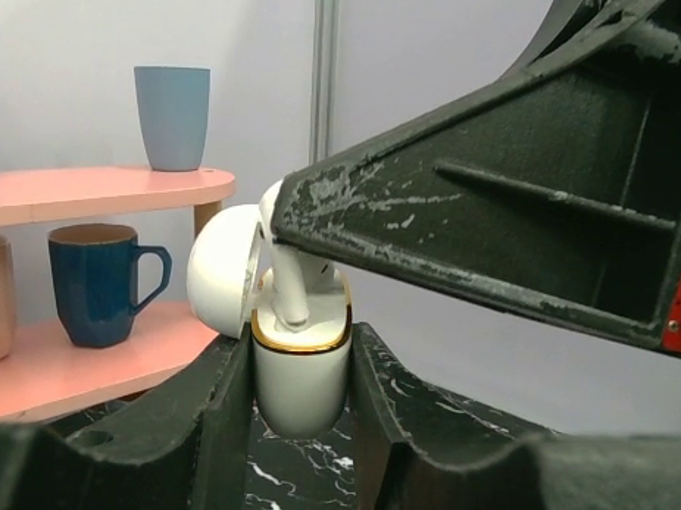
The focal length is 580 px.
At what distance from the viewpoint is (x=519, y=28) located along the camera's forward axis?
816mm

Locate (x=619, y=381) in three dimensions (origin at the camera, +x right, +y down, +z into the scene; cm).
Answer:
(39.0, 17.7, 81.9)

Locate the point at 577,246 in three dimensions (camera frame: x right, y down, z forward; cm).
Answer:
(5.1, -0.2, 12.7)

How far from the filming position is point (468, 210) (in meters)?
0.12

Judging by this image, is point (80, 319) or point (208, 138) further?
point (208, 138)

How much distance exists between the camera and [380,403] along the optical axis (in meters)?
0.09

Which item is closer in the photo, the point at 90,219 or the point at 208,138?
the point at 90,219

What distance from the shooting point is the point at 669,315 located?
11.7cm

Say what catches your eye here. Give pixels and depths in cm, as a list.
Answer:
- charging case [302,378]: 11.9 cm

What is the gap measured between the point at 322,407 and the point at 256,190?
877mm

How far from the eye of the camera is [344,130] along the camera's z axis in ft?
3.38

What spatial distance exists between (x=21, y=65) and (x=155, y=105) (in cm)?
19.7

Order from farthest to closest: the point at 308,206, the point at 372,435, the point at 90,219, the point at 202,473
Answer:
the point at 90,219 → the point at 308,206 → the point at 372,435 → the point at 202,473

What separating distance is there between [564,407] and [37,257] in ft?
2.52

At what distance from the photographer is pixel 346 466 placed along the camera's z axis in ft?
2.34

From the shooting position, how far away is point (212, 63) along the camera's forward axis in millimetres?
843

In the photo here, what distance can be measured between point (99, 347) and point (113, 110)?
1.107 ft

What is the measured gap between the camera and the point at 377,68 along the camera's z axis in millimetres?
970
